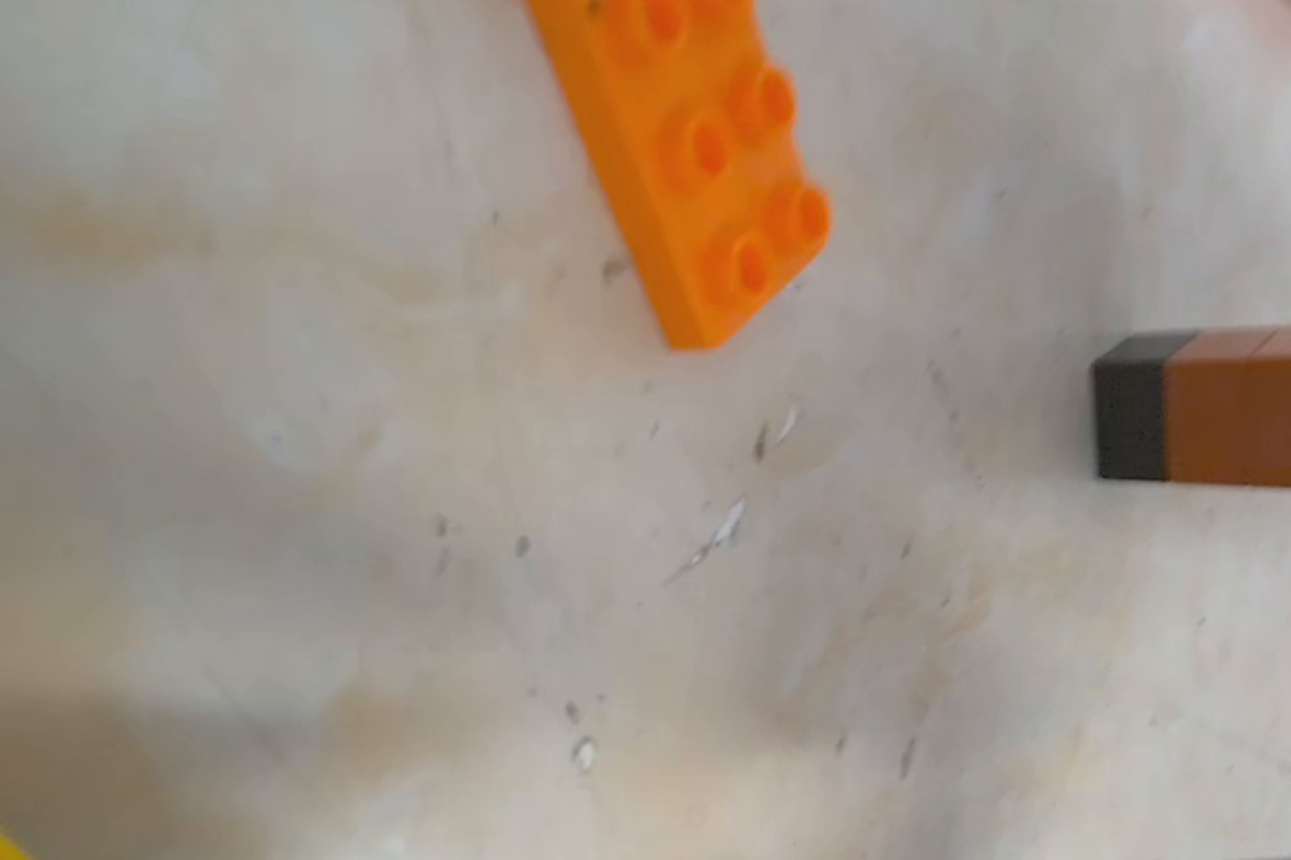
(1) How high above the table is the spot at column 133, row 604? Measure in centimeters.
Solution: ~0.0 centimeters
